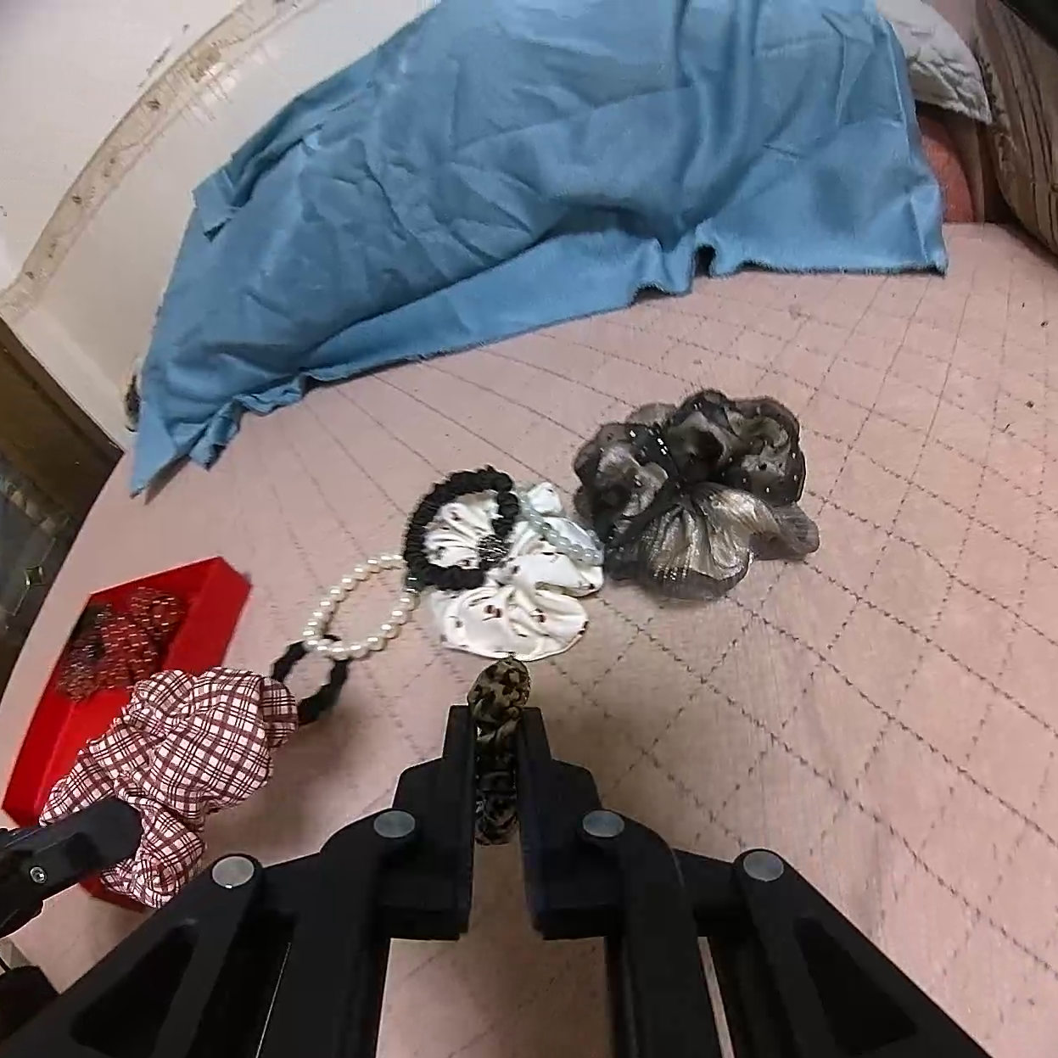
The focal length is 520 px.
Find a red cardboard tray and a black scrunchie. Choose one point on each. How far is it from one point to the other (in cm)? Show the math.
Red cardboard tray: at (215, 595), depth: about 30.8 cm
Black scrunchie: at (460, 484), depth: about 23.2 cm
Offset across the image: about 17.3 cm
Depth offset = 30.8 - 23.2 = 7.6 cm
Distance = sqrt(offset across the image^2 + depth offset^2) = sqrt(17.3^2 + 7.6^2) = 18.9 cm
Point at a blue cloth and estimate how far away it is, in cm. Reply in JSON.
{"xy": [517, 166], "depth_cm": 32.4}
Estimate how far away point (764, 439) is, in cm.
17.6
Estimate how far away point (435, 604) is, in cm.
23.2
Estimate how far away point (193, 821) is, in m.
0.127
